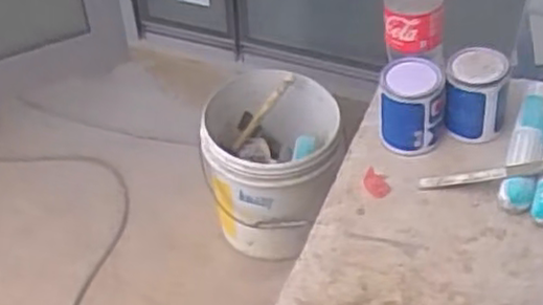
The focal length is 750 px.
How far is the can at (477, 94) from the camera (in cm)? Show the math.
Endpoints: (481, 47), (468, 142)
Physical size ≈ 15.5 cm
Size in pixels = √((481 - 468)² + (142 - 47)²) = 96 px
Distance = focal length · physical size / size in pixels = 750 · 15.5 / 96 = 121.1 cm
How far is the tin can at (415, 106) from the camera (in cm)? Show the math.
Endpoints: (413, 56), (412, 156)
Physical size ≈ 16.0 cm
Size in pixels = √((413 - 412)² + (156 - 56)²) = 100 px
Distance = focal length · physical size / size in pixels = 750 · 16.0 / 100 = 120.0 cm
